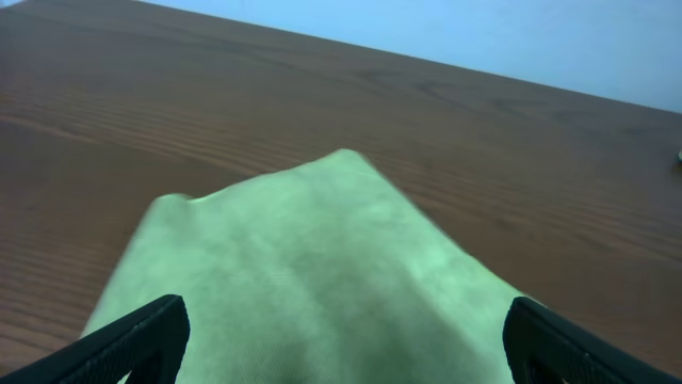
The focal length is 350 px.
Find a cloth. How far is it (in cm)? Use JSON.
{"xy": [337, 294], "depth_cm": 24.3}
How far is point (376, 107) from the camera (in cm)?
44.0
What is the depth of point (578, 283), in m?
0.289
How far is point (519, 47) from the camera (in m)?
0.548
